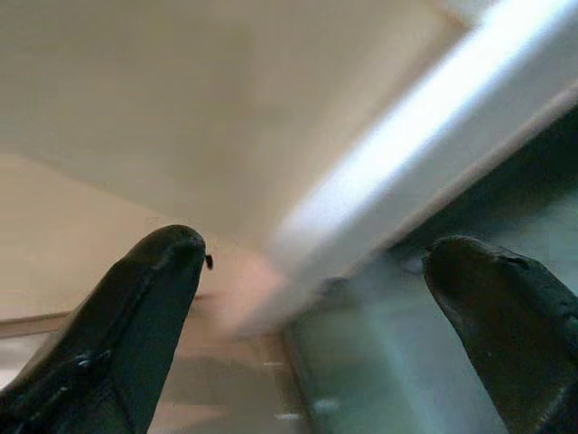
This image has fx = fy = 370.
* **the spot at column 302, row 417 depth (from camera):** 83.4 cm.
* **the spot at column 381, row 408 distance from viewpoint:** 84.2 cm.
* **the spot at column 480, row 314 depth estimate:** 8.0 cm.
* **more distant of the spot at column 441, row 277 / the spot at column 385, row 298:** The spot at column 385, row 298.
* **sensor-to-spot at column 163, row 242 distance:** 8.4 cm.
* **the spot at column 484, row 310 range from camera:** 7.8 cm.
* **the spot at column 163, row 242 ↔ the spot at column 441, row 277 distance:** 7.1 cm.
